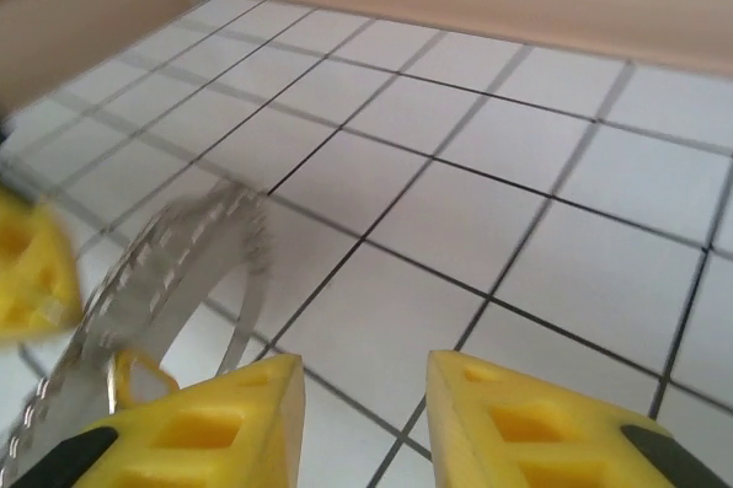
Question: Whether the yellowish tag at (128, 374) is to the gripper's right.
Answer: No

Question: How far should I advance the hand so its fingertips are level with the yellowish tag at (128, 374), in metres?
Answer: 0.052

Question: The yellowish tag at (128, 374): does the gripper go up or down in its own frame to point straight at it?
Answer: down

